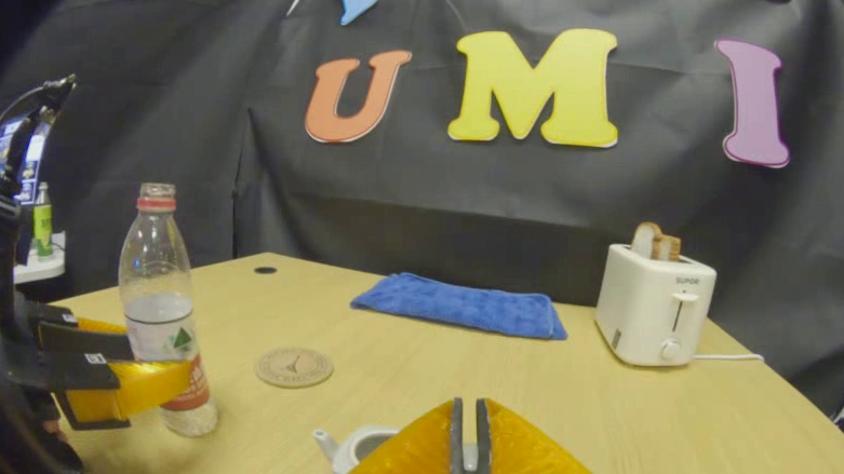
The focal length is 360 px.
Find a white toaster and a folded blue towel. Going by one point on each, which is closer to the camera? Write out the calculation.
White toaster: pixel (653, 305), depth ≈ 43.0 cm
Folded blue towel: pixel (460, 305), depth ≈ 62.0 cm
Depths: 43.0 < 62.0
Closer to the camera: white toaster
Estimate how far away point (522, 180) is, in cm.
71.4
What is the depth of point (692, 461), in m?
0.23
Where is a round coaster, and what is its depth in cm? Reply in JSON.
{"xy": [294, 367], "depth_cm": 36.2}
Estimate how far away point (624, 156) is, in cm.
61.0
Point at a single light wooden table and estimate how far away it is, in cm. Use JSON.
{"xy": [698, 436], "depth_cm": 27.2}
